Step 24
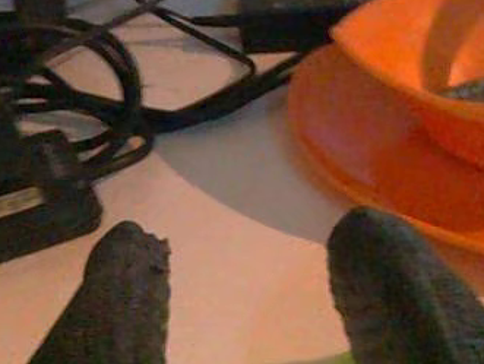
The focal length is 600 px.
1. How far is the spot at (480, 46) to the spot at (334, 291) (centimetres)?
29.7 cm
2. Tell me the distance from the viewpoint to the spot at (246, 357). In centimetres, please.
21.0 cm
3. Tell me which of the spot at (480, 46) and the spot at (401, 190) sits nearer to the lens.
The spot at (401, 190)
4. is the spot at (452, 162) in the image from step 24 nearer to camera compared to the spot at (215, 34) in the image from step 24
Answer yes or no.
Yes
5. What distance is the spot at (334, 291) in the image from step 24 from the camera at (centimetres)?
10.2 cm
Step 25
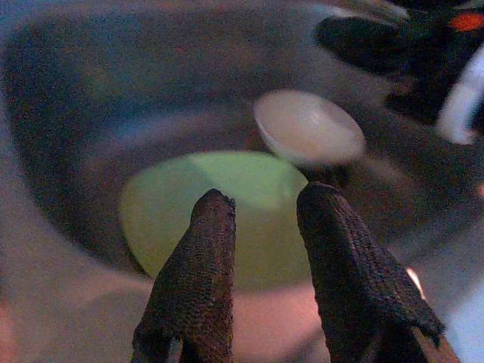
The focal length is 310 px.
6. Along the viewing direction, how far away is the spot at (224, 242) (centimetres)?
7.3 cm
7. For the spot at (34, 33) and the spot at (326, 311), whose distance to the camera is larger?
The spot at (34, 33)
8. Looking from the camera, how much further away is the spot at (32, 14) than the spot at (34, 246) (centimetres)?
15.7 cm
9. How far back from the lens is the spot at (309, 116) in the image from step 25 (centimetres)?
48.5 cm
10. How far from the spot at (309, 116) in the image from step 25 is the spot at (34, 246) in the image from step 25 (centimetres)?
43.0 cm
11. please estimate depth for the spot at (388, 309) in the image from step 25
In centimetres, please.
5.7 cm
